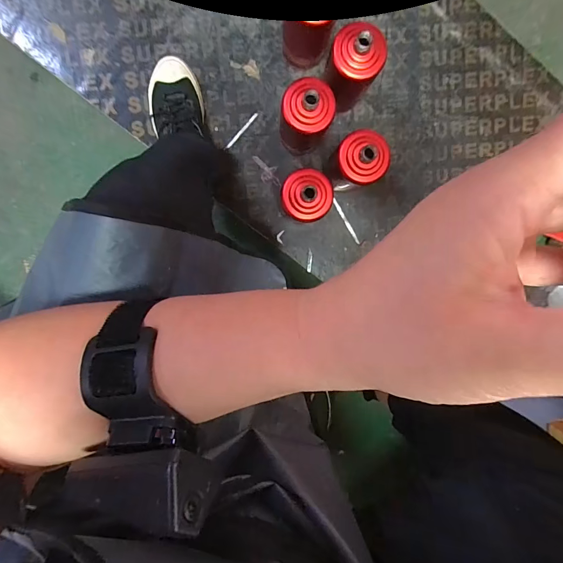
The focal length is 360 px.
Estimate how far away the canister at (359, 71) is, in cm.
60.1
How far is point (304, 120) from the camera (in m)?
0.577
